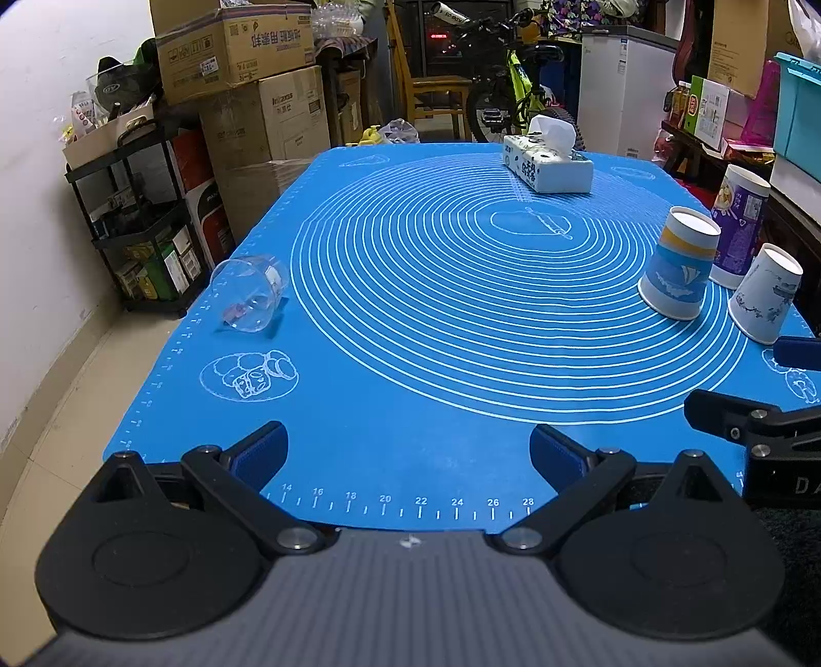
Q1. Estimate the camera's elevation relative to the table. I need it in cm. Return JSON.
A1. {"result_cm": 20.2}

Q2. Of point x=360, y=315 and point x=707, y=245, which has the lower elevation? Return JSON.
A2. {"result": "point x=360, y=315"}

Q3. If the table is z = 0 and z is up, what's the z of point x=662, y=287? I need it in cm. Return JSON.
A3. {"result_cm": 2.4}

